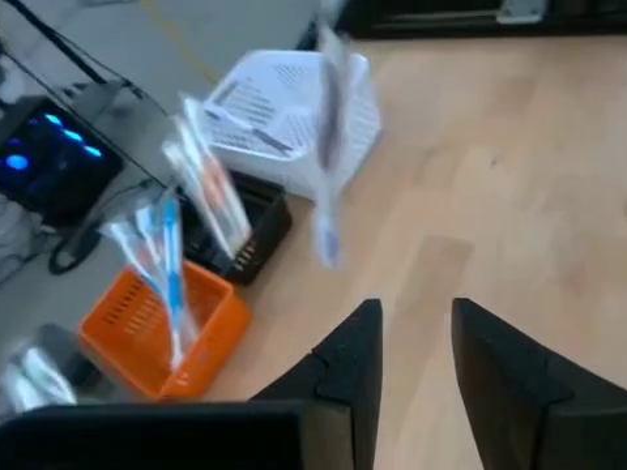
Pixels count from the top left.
Operator: Which direction along each gripper axis, and how far, to get the fingertips on the orange bin at (126,334)? [meters]
Robot: left 0.277 metres, down 0.194 metres and forward 0.290 metres
